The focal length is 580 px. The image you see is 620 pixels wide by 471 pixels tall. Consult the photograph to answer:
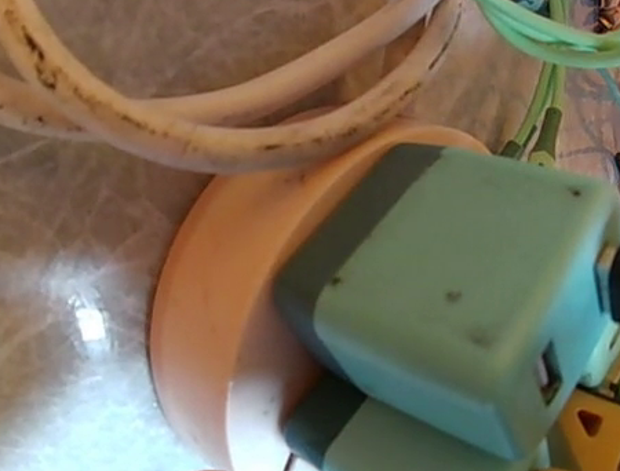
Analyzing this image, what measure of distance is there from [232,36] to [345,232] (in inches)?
1.86

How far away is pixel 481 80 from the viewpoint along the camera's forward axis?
0.17 metres

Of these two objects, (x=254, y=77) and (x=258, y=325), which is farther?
(x=254, y=77)

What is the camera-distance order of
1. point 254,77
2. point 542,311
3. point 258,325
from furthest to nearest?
1. point 254,77
2. point 258,325
3. point 542,311

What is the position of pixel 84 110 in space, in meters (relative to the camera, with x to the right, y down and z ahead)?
(-0.032, -0.017, 0.076)

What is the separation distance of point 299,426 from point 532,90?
0.16m

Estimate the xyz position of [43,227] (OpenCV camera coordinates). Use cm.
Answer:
(-4.8, -0.1, 9.6)

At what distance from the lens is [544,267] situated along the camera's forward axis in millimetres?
73

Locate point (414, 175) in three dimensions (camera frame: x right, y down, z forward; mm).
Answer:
(17, -10, 96)

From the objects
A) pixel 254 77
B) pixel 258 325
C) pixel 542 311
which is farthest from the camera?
pixel 254 77

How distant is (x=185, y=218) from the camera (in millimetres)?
116

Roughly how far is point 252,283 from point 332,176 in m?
0.02

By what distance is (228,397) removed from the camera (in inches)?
3.77

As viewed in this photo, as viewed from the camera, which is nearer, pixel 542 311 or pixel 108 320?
pixel 542 311

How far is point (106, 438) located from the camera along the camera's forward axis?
0.12m

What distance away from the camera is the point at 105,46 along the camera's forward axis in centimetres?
9.4

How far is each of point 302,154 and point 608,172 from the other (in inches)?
9.53

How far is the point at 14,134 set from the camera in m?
0.09

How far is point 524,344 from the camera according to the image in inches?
2.72

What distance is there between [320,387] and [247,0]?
77mm

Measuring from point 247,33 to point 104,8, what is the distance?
32 millimetres

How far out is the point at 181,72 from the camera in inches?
4.16

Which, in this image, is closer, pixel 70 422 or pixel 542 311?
pixel 542 311
